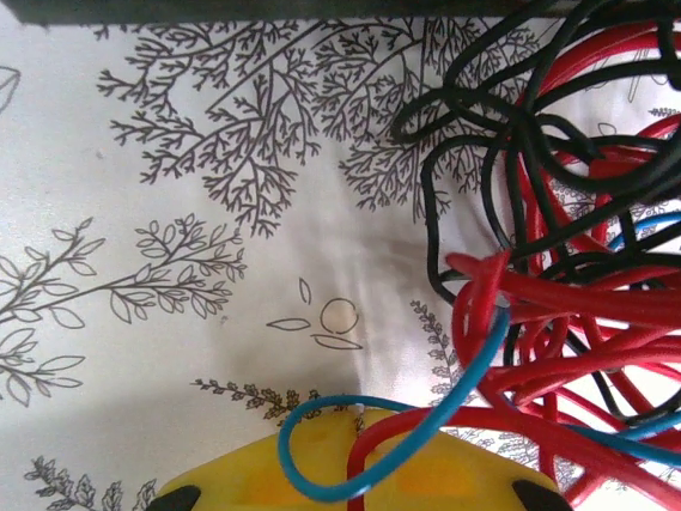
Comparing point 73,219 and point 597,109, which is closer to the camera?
point 73,219

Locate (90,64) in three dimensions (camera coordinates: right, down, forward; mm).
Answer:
(-38, -29, 70)

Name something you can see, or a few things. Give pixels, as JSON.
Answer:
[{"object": "cables", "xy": [582, 310]}]

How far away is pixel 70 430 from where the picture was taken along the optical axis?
0.077 meters

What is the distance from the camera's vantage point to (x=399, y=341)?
0.307ft

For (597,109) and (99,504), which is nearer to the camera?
(99,504)

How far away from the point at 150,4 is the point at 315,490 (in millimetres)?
75

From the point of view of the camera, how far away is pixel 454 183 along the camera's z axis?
9.2 cm

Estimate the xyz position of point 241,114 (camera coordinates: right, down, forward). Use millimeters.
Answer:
(-17, -23, 78)

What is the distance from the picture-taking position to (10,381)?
2.88 inches

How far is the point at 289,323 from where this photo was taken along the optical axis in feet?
0.282

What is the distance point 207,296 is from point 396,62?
2.12 inches

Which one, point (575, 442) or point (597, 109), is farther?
point (597, 109)

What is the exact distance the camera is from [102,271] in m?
0.075

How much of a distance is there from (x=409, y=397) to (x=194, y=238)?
0.054m

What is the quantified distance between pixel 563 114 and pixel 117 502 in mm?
114

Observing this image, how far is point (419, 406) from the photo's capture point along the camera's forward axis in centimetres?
9.7

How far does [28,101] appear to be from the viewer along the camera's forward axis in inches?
2.70
